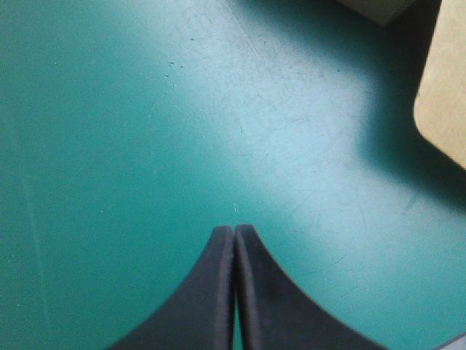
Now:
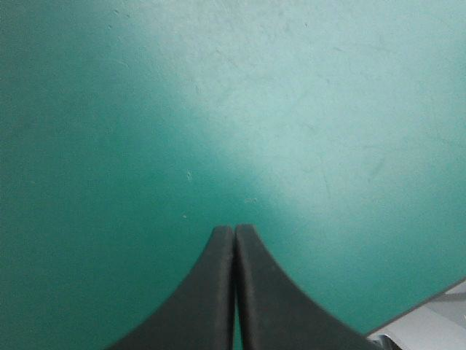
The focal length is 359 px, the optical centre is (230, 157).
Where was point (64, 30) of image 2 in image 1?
[129, 80]
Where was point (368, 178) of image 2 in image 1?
[403, 211]
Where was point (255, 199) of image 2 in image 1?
[295, 229]
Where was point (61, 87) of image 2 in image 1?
[125, 128]
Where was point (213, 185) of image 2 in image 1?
[257, 216]
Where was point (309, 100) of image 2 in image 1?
[345, 139]
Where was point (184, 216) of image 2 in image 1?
hidden
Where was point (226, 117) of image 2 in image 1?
[268, 154]
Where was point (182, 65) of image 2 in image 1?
[229, 108]
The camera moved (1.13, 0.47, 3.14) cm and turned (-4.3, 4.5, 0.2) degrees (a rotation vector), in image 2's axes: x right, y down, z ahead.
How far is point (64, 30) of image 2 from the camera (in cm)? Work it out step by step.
Match in image 1: (129, 80)
Lens distortion: small
Corrected for the turn = (129, 80) rotated by (4.3, -4.5, -0.2) degrees = (95, 49)
Parallax in x = 95 − 64 = 31 px
Pixels from centre = 95 − 230 = -135 px
Depth = (focal length × move right − pixels from centre × move ahead) ÷ parallax = (359 × 1.13 − (-135) × 3.14) ÷ 31 = (405.67 − (-423.9)) ÷ 31 = 829.57 ÷ 31 = 26.8 cm
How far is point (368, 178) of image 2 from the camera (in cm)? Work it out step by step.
Match in image 1: (403, 211)
Lens distortion: small
Corrected for the turn = (403, 211) rotated by (4.3, -4.5, -0.2) degrees = (368, 182)
Parallax in y = 182 − 178 = 4 px, too small to triangulate
Depth ≈ 26.4 cm
